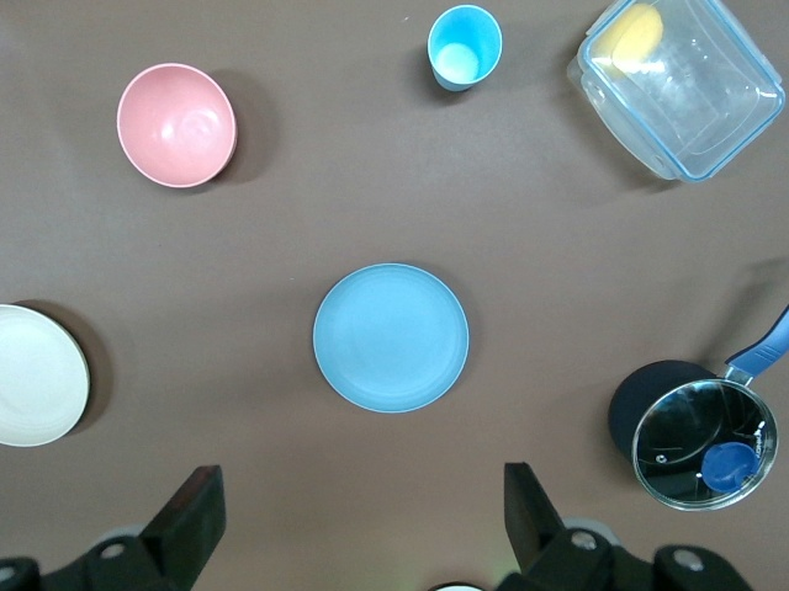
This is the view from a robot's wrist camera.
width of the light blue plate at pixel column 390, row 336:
20.2 centimeters
